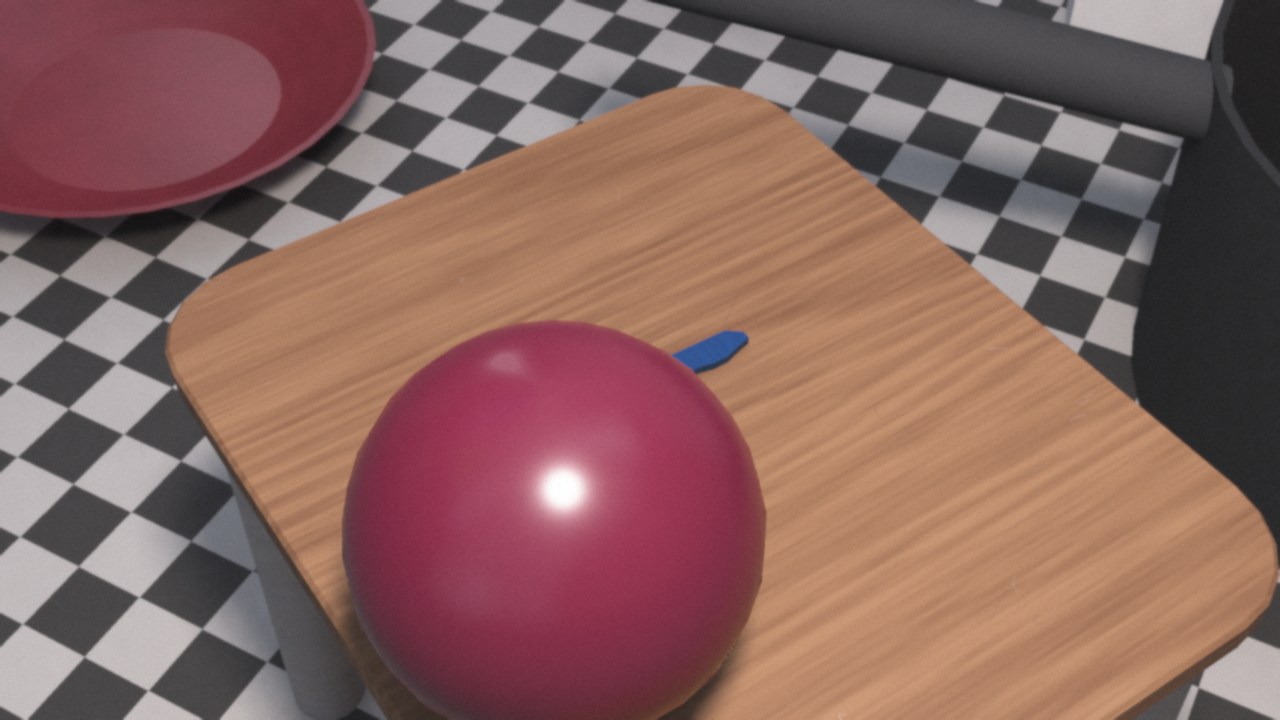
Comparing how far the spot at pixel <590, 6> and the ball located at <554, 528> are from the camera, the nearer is the ball located at <554, 528>.
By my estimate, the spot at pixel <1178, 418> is 0.475 m from the camera.
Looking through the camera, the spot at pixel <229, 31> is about 0.638 m away.
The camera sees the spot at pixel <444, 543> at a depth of 0.224 m.
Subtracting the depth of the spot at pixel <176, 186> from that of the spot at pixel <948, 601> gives -0.285 m.
